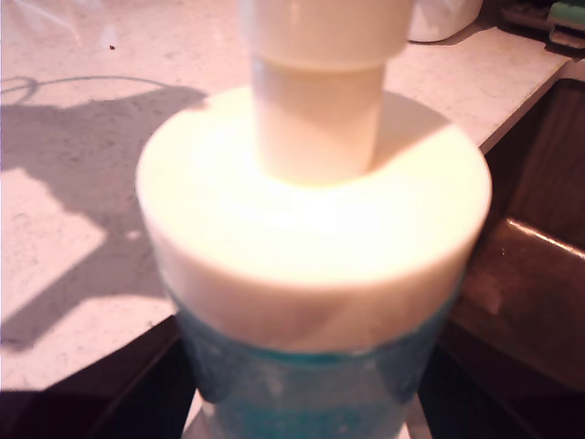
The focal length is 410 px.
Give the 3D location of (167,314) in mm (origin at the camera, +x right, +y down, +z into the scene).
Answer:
(-58, 42, 185)

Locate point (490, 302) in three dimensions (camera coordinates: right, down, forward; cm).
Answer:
(20.9, 9.0, 45.3)

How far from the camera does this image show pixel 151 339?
3.93 inches

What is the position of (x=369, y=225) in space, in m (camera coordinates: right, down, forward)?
(0.010, 0.001, 0.060)

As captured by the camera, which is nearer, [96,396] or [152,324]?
[96,396]

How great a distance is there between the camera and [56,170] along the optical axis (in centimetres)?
26.1

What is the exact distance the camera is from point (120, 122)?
0.306 metres

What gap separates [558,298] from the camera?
458 millimetres

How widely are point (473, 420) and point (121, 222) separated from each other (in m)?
0.197

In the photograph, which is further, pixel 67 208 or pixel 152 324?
pixel 67 208

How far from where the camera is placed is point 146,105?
0.324 m

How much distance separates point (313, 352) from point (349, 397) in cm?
1.7

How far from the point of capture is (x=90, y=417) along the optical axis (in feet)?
0.227

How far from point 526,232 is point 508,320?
0.141 metres

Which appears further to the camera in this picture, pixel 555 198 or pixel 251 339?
pixel 555 198

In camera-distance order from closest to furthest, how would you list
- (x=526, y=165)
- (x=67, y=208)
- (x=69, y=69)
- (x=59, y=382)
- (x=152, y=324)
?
(x=59, y=382)
(x=152, y=324)
(x=67, y=208)
(x=69, y=69)
(x=526, y=165)

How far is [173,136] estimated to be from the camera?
0.075 m

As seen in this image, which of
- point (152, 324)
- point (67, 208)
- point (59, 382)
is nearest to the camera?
point (59, 382)

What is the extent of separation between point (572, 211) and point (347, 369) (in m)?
0.521

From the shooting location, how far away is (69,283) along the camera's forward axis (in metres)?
0.196

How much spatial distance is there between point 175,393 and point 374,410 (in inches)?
1.99

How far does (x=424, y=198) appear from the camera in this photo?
0.064 metres
